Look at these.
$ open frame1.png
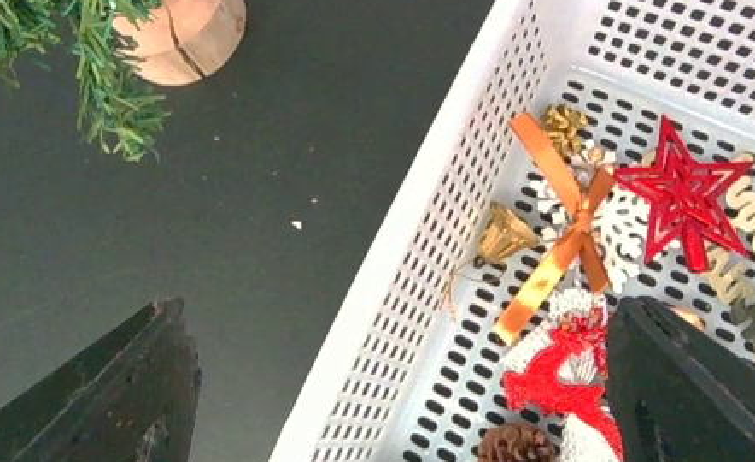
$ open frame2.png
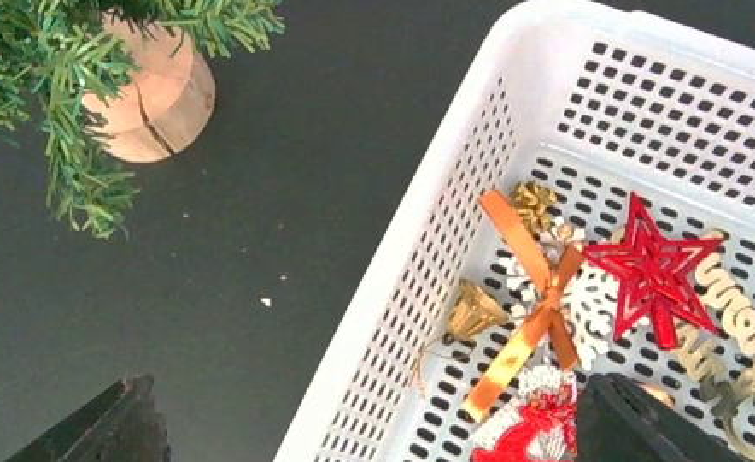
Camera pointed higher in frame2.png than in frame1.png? Yes
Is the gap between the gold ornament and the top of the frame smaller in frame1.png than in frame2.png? Yes
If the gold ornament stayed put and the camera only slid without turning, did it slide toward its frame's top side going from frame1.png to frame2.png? Yes
